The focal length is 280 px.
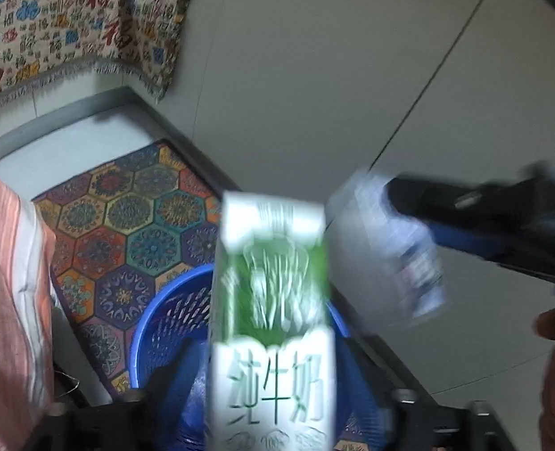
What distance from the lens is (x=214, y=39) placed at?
46.3 centimetres

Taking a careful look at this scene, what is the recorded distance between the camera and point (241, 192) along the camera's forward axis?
63.6 centimetres

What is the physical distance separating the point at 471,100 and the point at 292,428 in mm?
360

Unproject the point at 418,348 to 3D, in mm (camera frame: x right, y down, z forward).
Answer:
(281, 229, 446)

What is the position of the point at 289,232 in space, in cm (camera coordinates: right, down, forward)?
(0.5, 0.3, 11.2)

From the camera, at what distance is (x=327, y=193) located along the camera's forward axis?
0.465m

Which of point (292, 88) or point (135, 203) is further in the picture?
point (135, 203)

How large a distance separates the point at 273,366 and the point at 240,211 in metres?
0.061

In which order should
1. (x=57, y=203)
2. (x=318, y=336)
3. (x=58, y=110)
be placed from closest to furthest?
(x=318, y=336) < (x=57, y=203) < (x=58, y=110)

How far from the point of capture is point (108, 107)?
820mm

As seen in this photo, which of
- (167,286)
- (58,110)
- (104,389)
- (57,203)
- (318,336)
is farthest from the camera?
(58,110)

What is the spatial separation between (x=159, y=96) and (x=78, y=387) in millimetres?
713

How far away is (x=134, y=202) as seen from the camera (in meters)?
0.632

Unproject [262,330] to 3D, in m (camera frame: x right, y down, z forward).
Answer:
(-0.005, 0.038, 0.093)

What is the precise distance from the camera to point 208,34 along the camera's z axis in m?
0.464

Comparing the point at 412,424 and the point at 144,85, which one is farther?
the point at 144,85

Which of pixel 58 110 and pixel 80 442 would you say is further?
pixel 58 110

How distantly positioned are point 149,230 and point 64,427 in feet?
1.986

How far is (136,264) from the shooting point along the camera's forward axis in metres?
0.536

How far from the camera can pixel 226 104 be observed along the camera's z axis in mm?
532

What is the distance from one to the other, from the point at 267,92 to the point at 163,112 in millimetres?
421

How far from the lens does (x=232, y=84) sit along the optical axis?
0.495 m

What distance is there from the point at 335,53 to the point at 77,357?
0.677m
